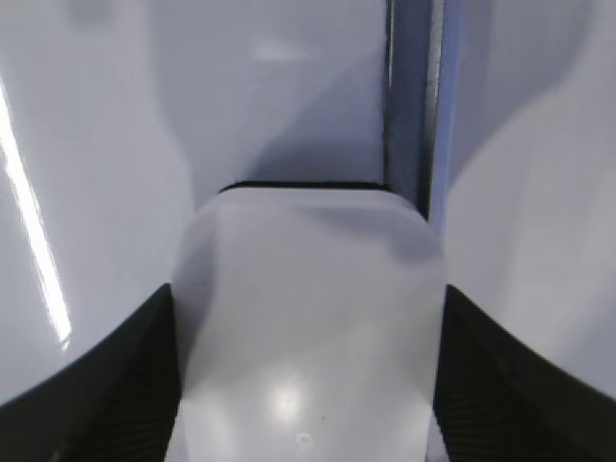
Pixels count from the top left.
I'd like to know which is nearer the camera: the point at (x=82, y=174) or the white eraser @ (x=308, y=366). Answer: It looks like the white eraser @ (x=308, y=366) is nearer.
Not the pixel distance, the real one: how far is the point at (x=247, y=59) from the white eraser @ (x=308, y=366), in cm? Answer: My estimate is 8.2 cm.
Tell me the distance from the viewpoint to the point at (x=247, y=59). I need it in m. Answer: Close to 0.129 m.
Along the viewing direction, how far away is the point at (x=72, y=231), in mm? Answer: About 153 mm from the camera.
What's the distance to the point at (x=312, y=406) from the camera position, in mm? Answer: The point at (x=312, y=406) sits about 110 mm away.
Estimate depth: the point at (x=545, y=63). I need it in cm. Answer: Maybe 13.1 cm.
